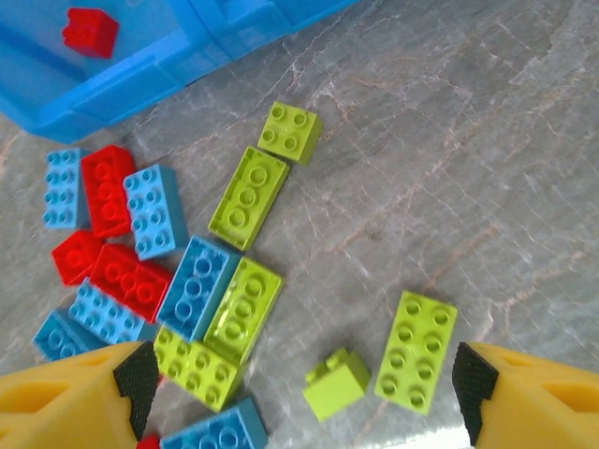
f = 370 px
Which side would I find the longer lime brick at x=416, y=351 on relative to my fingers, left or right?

Right

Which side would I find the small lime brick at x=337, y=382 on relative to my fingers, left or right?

Right

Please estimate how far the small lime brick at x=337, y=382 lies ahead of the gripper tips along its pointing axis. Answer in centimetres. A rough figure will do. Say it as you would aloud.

Seven centimetres

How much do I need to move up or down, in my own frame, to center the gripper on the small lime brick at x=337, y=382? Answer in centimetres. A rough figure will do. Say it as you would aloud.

Down: nine centimetres

